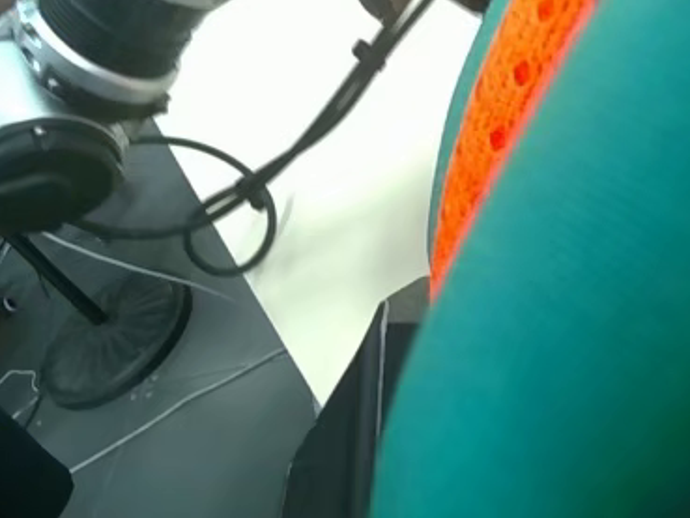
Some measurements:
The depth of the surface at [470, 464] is 5.1 cm.
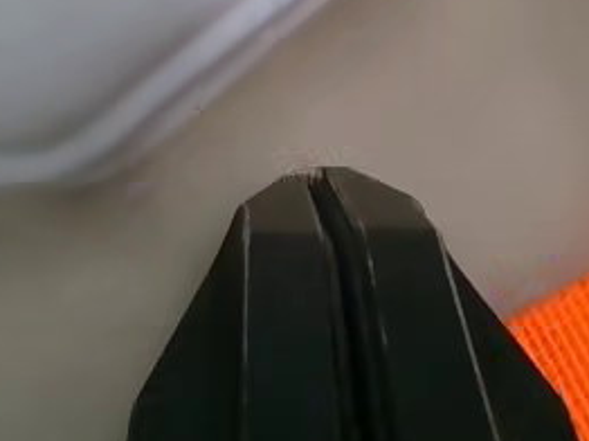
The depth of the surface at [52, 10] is 7.5 cm.
